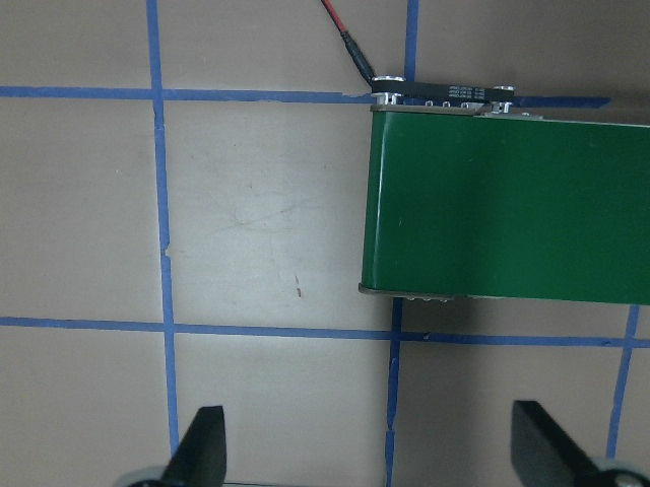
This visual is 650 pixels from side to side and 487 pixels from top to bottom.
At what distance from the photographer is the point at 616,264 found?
39.7 cm

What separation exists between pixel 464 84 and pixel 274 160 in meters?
0.192

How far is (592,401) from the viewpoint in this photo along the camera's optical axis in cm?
50.1

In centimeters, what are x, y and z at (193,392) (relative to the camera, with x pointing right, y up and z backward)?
(-14.7, -16.1, -51.6)

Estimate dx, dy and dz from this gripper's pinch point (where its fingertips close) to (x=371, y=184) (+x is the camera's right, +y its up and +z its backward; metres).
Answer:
(0.024, 0.109, -0.233)

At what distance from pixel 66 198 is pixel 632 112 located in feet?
1.817

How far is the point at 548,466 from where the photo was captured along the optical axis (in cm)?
11.9

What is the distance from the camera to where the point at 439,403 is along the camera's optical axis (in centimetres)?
50.8

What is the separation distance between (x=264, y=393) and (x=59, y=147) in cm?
32.7

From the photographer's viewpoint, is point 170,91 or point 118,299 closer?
point 170,91

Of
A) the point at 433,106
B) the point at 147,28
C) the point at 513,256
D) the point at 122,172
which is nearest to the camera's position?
the point at 433,106

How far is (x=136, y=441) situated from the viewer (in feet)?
1.746

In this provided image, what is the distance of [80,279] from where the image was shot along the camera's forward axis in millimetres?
492

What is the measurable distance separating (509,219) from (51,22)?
1.485 ft

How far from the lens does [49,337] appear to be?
1.665ft

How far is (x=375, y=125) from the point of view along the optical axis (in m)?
0.382

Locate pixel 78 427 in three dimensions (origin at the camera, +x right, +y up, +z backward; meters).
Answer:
(-0.281, -0.206, -0.531)

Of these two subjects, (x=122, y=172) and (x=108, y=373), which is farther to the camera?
(x=108, y=373)

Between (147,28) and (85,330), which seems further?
(85,330)

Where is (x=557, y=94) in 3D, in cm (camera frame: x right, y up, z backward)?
(21.3, 14.0, -43.7)

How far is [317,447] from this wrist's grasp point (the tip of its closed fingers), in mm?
403

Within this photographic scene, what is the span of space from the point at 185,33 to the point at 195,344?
12.20 inches

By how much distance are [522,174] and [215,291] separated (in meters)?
0.313

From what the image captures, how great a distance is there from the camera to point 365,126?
0.449 m

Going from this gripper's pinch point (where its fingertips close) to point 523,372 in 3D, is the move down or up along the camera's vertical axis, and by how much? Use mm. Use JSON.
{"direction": "down", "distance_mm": 77}

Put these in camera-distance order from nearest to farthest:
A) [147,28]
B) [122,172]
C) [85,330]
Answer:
[147,28] → [122,172] → [85,330]

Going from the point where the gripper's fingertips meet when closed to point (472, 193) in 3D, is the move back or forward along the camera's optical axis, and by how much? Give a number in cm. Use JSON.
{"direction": "forward", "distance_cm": 22.8}
